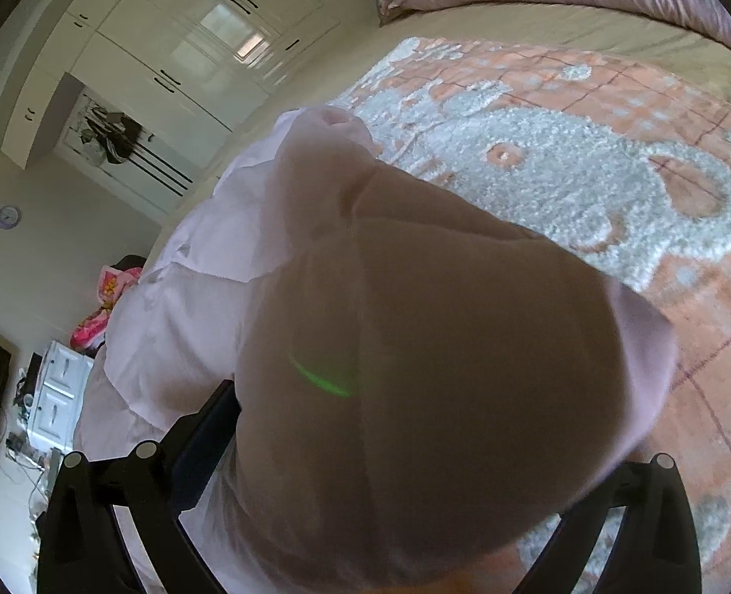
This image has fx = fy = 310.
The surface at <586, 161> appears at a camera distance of 4.4 in.
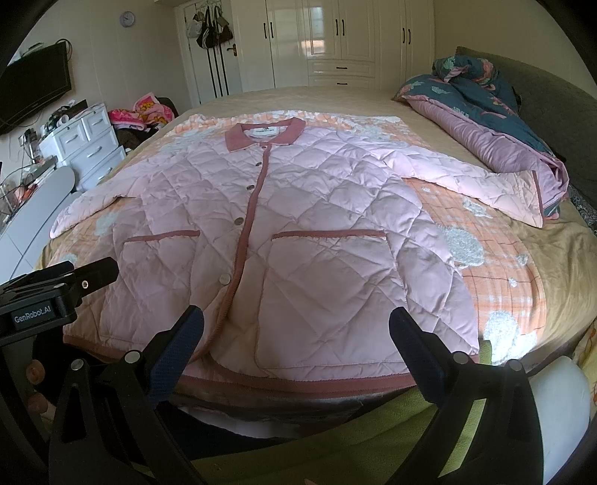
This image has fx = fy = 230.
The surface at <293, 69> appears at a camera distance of 80.9 in.
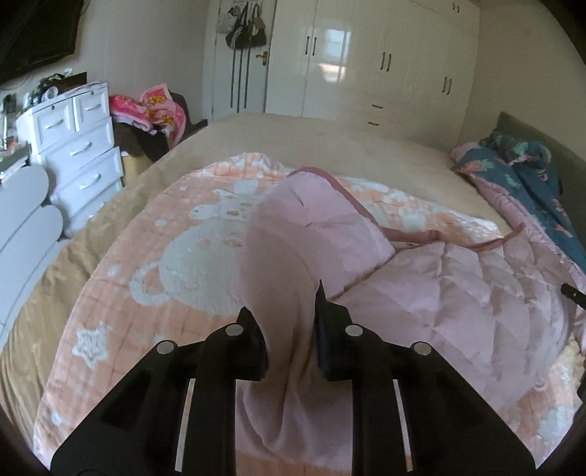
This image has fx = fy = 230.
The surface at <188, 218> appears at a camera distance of 15.3 in.
